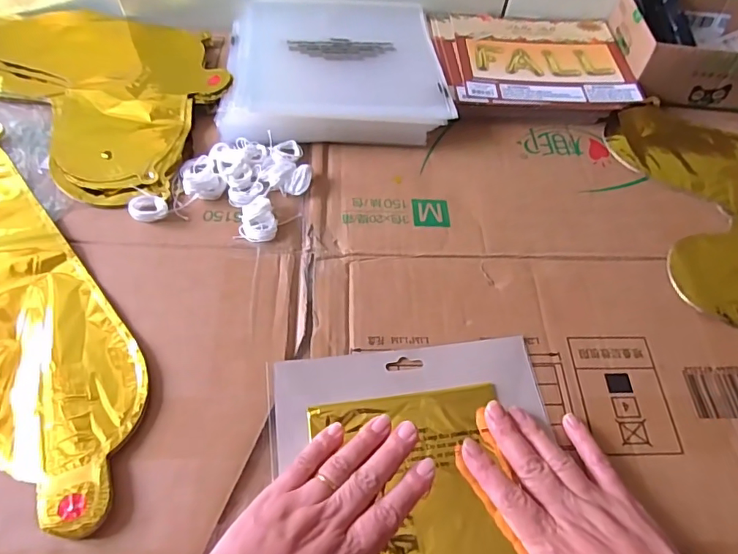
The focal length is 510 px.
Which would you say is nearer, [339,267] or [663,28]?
[339,267]

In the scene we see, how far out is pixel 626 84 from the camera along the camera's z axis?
0.559 meters

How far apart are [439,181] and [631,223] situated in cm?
18.6

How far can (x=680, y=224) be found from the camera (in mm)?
484

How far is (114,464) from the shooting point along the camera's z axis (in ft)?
1.109

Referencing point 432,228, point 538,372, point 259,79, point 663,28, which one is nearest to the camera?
point 538,372

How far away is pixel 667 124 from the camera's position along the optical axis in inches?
22.49

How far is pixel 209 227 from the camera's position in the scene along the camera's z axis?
0.450 meters

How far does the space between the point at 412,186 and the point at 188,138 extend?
0.226m

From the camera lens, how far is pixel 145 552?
322mm

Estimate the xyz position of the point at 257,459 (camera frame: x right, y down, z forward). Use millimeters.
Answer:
(-75, 123, 351)

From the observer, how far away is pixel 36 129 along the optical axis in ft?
1.650

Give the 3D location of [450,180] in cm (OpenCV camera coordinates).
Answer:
(7.9, -9.4, 49.6)

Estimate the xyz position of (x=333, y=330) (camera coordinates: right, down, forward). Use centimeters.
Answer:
(-2.8, 4.2, 40.4)

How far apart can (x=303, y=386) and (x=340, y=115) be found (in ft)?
0.856

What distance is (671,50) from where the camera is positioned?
53.4cm

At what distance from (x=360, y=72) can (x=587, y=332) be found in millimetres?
345

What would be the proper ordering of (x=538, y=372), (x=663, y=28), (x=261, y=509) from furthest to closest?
1. (x=663, y=28)
2. (x=538, y=372)
3. (x=261, y=509)

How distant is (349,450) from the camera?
342 millimetres

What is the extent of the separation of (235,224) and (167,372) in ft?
0.465

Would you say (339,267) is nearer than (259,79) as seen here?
Yes

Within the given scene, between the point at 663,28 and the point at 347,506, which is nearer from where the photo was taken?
the point at 347,506

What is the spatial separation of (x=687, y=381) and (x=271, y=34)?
53.4cm
